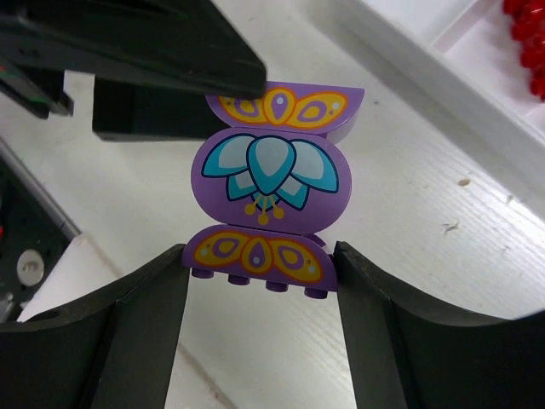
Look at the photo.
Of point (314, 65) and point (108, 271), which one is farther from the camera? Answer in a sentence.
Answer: Point (108, 271) is the more distant one.
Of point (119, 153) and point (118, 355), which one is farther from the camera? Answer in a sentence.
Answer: Point (119, 153) is the more distant one.
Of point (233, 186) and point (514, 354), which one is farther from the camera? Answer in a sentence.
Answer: Point (233, 186) is the more distant one.
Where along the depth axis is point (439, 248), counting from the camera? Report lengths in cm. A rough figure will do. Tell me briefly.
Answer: 19cm or so.
